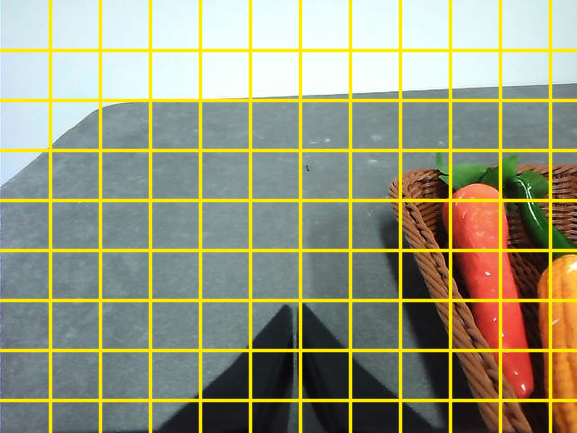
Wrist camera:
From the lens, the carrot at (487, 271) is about 248 mm away.
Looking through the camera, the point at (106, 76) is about 699 mm away.
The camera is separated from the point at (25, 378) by 252 mm.
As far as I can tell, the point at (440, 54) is 694 mm from the camera.
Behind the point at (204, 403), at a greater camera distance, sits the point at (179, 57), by 610 mm.
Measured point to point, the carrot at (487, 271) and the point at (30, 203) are 439 mm apart.
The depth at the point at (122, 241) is 369 mm.
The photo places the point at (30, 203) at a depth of 432 mm.
